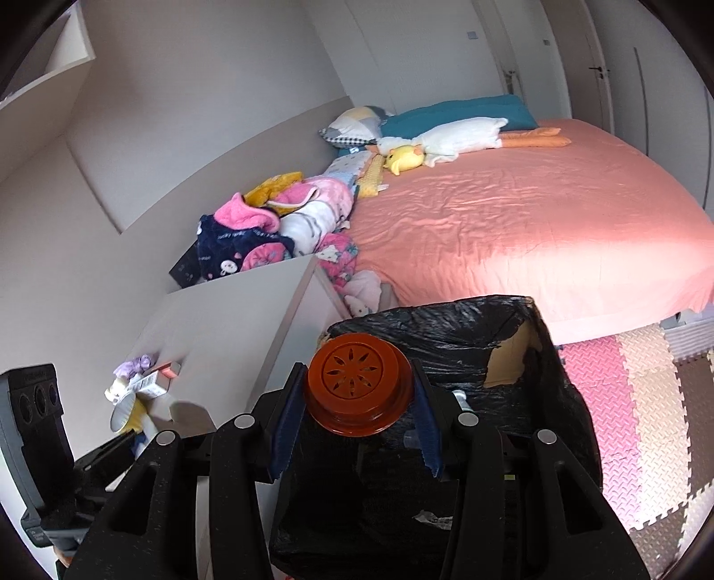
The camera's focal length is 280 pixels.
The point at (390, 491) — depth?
37.7 centimeters
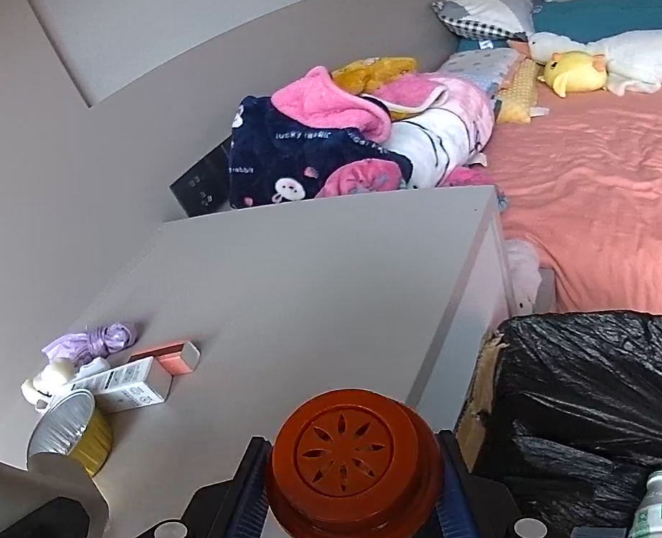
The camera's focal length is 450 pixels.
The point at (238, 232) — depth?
49.1 centimeters
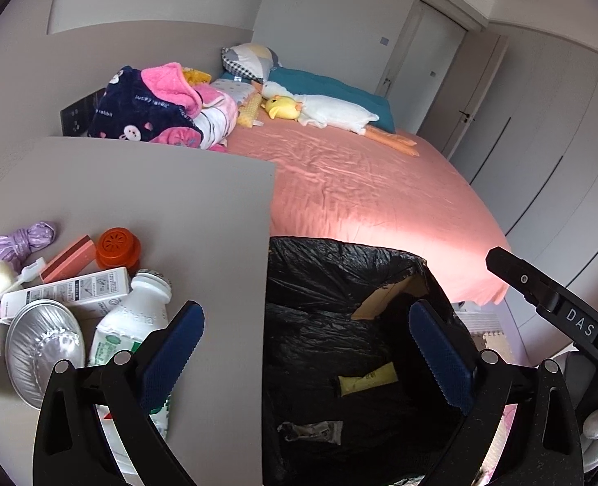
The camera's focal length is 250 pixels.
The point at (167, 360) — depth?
7.4 centimeters
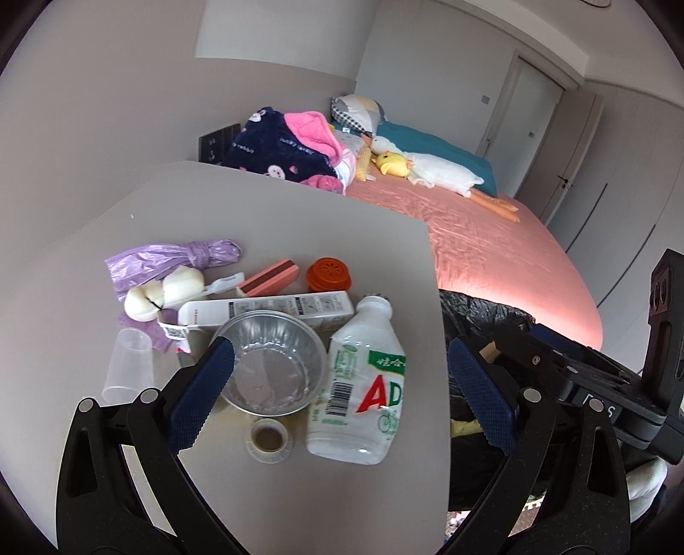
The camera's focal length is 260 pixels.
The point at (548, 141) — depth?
217.5 centimeters
